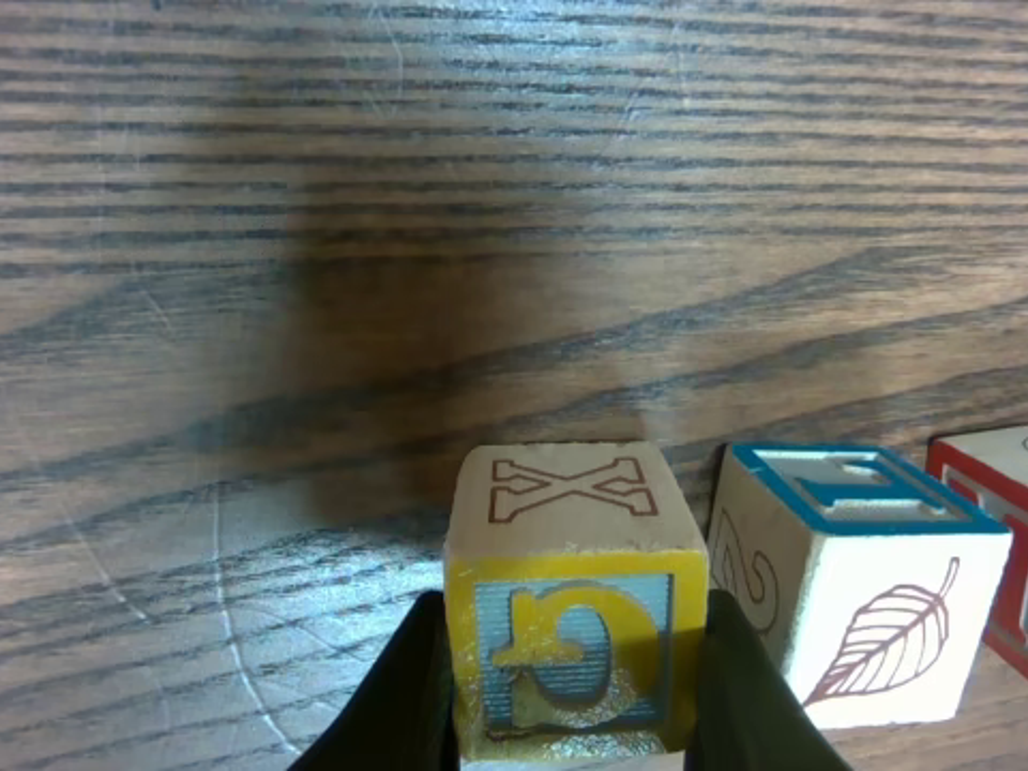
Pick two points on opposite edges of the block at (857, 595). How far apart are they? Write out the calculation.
Real size ≈ 4.0 cm
Edges: (854, 725), (862, 449)
Size in the image = √((862 - 854)² + (725 - 449)²) = 276 px
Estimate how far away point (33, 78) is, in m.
0.080
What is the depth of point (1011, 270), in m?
0.112
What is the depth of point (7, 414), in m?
0.091
